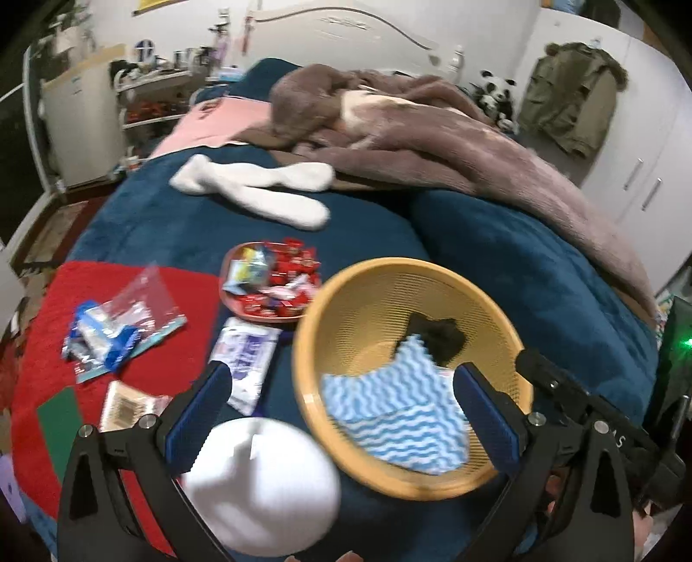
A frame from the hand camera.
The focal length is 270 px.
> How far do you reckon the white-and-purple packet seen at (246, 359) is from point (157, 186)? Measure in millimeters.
500
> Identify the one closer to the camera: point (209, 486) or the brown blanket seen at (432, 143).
point (209, 486)
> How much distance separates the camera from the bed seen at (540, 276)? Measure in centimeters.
31.2
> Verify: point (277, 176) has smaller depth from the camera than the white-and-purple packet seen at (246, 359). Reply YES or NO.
NO.
